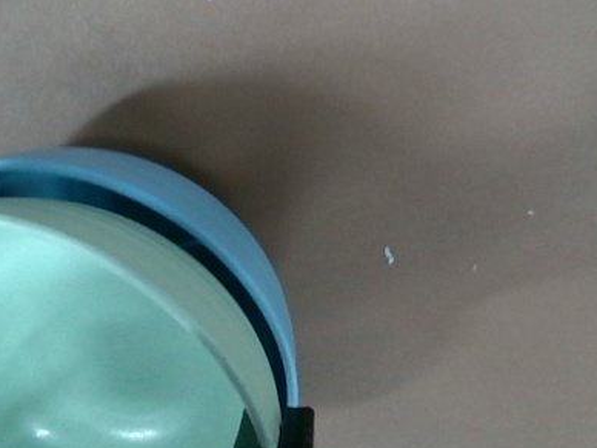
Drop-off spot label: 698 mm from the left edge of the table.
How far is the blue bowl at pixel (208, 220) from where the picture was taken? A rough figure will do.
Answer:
About 166 millimetres.
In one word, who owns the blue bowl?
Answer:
Unknown
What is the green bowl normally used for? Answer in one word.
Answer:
Food
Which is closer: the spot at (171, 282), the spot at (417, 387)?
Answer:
The spot at (171, 282).
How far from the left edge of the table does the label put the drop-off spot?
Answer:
698 mm
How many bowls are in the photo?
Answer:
There are two bowls.
